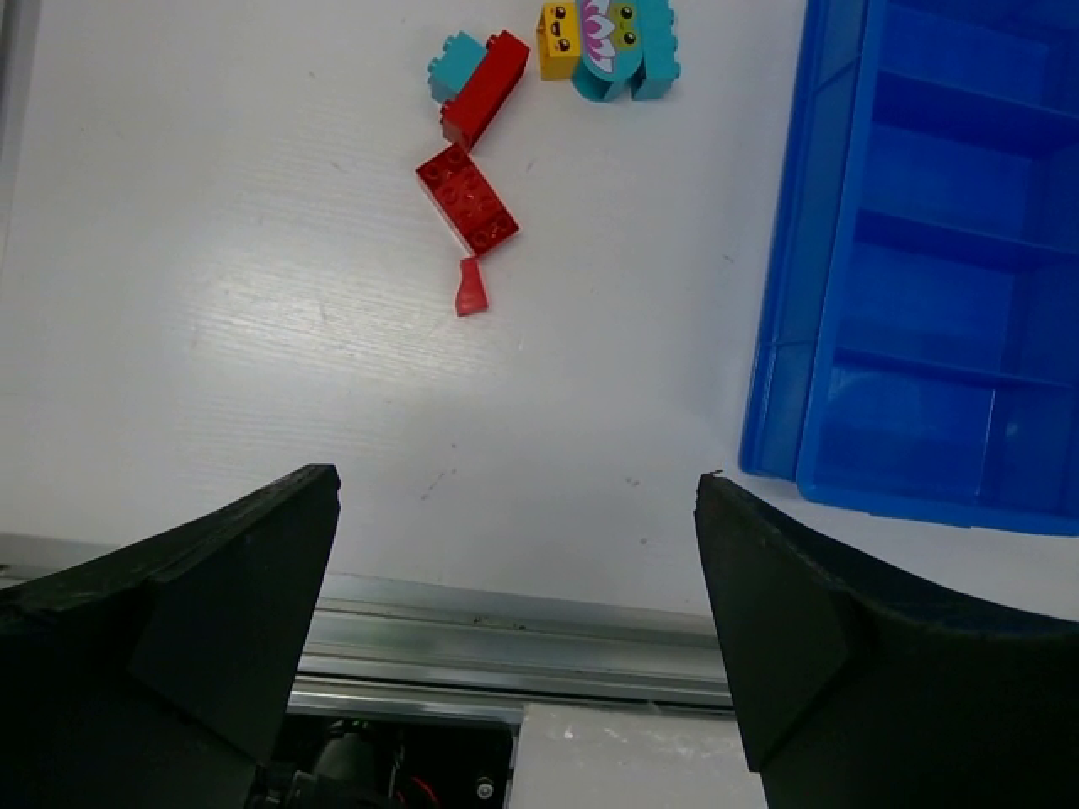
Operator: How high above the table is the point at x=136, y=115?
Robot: 0.0 inches.
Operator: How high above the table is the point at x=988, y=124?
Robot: 1.2 inches.
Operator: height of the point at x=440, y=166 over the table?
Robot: 0.7 inches.
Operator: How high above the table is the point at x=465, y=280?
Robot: 0.6 inches.
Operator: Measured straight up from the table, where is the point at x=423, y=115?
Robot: 0.0 inches.
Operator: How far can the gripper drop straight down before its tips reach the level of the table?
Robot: 10.7 inches.
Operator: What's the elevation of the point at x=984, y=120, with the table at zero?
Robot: 1.4 inches.
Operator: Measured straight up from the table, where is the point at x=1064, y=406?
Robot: 2.4 inches.
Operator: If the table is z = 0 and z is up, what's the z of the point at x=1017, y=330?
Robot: 0.7 inches.
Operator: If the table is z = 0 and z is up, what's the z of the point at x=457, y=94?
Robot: 1.2 inches.
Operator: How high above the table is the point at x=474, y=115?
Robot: 1.2 inches.
